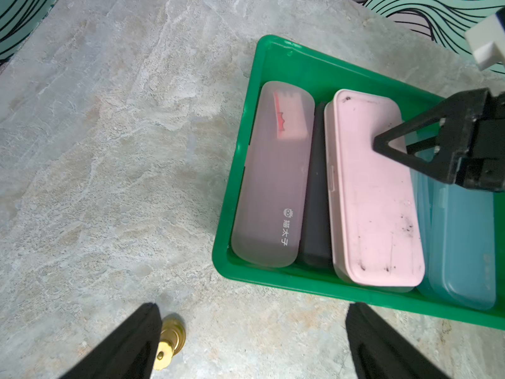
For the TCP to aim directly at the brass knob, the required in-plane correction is 0.070 metres left and 0.093 metres down.
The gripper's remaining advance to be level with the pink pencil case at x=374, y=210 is 0.128 metres.
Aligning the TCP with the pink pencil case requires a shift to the right.
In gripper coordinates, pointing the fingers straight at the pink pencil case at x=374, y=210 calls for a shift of 0.127 metres right and 0.030 metres down.
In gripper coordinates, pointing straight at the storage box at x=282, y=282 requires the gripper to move down.
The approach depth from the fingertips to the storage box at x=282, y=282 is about 0.064 metres.
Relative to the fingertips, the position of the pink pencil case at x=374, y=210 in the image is higher.
